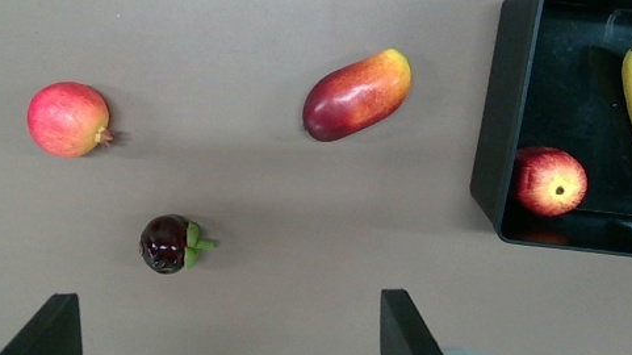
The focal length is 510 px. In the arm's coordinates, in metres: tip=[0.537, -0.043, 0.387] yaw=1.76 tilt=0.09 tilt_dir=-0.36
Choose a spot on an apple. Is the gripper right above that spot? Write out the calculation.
Apple: pixel (548, 178)
Spot straight below the gripper: (273, 108)
Offset right in the image ≈ 0.268 m
Offset up in the image ≈ -0.062 m
Image right, in the arm's axes = (cos(yaw), sin(yaw)) = (cos(1.76), sin(1.76)) = (-0.188, 0.982)
Image up, in the arm's axes = (-sin(yaw), cos(yaw)) = (-0.982, -0.188)
Move = offset right × image right + offset up × image up = 0.268 × (-0.188, 0.982) + (-0.062) × (-0.982, -0.188) = (0.010, 0.275) m
Target = tip + move = (0.537, -0.043) + (0.010, 0.275) = (0.547, 0.232) m
Length of the move = √(0.010² + 0.275²) = 0.275 m
Lined up (within 0.02 m)? 0.275 ≥ 0.02, so no
